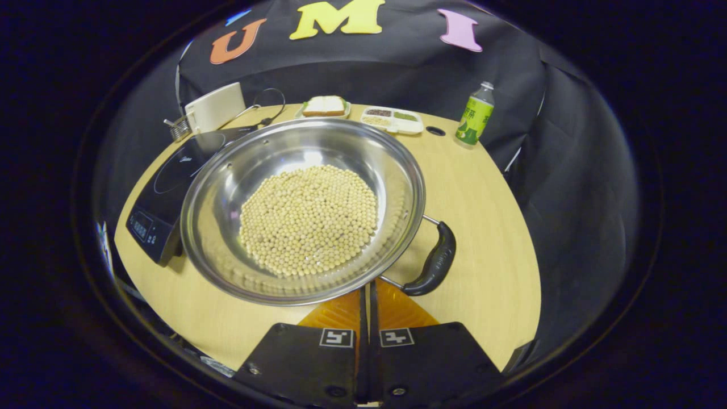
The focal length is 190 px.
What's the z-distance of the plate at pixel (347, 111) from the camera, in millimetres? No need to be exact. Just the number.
454

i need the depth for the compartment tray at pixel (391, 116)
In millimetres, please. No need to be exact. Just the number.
438

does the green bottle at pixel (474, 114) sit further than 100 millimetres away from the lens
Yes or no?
Yes.

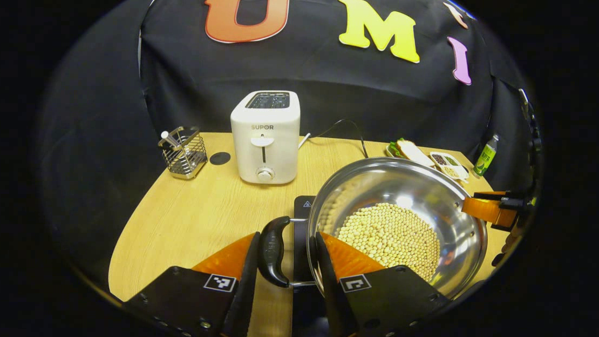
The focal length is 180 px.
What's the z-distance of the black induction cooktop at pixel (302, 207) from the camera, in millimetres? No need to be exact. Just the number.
269

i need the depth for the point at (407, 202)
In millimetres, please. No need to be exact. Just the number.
241

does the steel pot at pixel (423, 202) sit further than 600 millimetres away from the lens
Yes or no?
No.

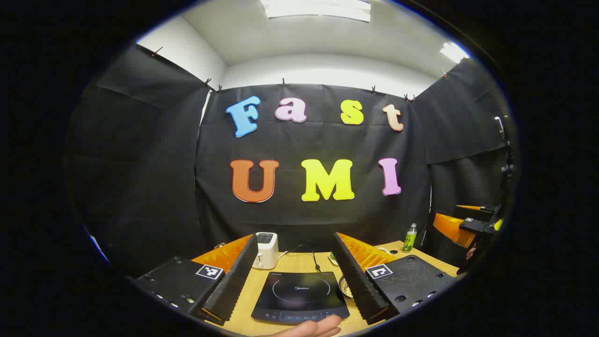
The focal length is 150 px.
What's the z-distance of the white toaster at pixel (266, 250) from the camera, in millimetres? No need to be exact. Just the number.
570

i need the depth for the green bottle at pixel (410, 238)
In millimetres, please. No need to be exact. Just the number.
565

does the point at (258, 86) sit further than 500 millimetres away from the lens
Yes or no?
Yes.

